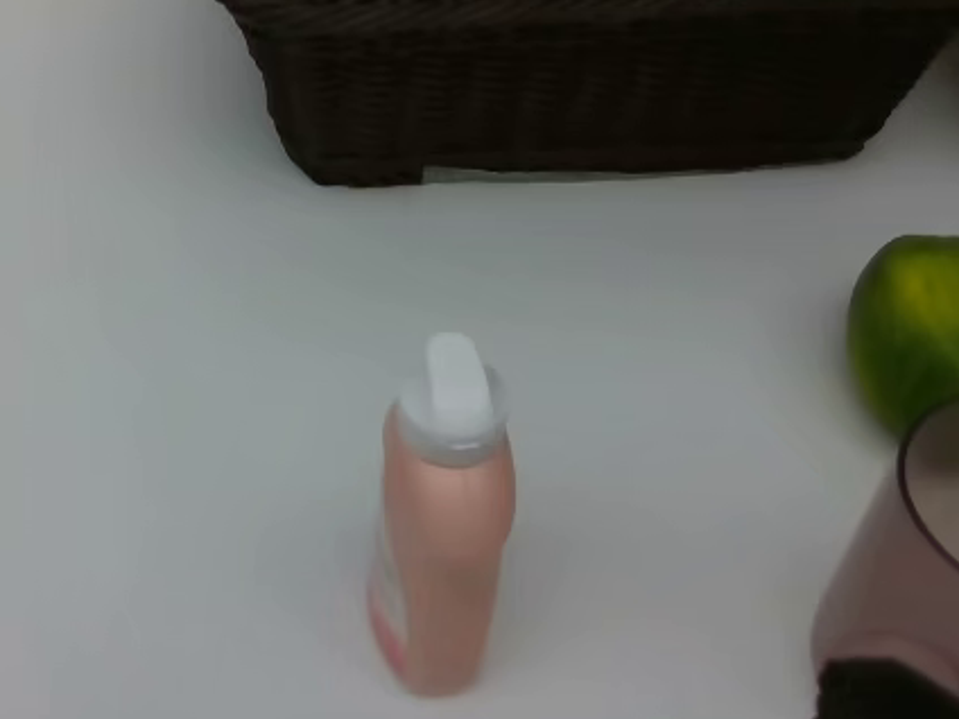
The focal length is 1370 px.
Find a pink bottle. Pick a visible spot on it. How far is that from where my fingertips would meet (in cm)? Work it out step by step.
Where the fingertips would meet: at (361, 711), depth ~ 12.4 cm
Pink bottle: at (448, 543), depth ~ 34.3 cm
Ahead = object depth - fingertip depth = 34.3 - 12.4 = 21.9 cm
Right of the fingertips ~ 2.8 cm
Down from the fingertips ~ 1.1 cm
Total distance = sqrt(ahead**2 + right**2 + down**2) = sqrt(21.9**2 + 2.8**2 + 1.1**2) = 22.1 cm
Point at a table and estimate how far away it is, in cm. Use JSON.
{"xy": [39, 392], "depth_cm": 47.0}
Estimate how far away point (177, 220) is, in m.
0.525
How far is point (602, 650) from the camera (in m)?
0.414
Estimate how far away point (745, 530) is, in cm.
44.3
